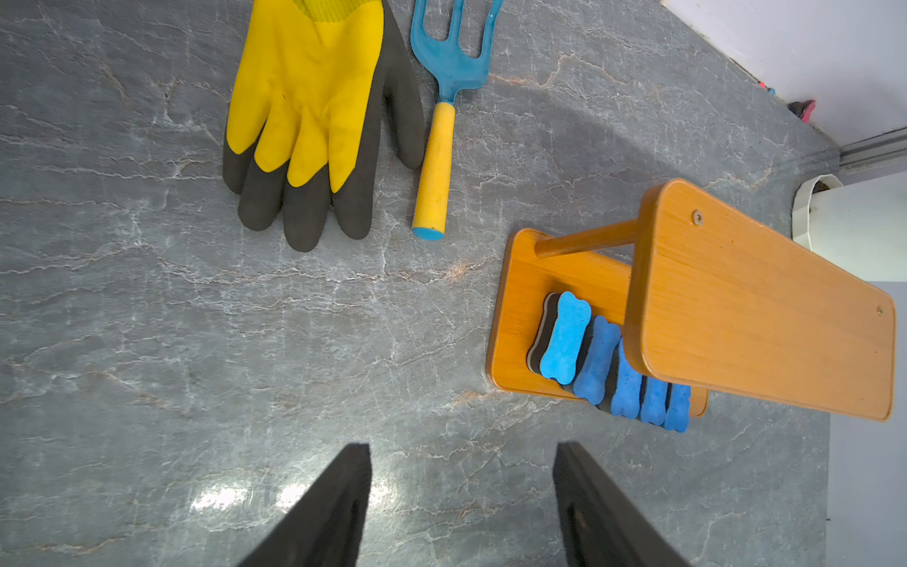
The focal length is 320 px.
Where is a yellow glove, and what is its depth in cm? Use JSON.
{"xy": [313, 112], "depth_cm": 21.3}
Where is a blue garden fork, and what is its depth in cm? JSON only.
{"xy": [441, 98], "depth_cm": 25.7}
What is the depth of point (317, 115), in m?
0.21
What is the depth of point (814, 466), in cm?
48.6
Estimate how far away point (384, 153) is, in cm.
24.8
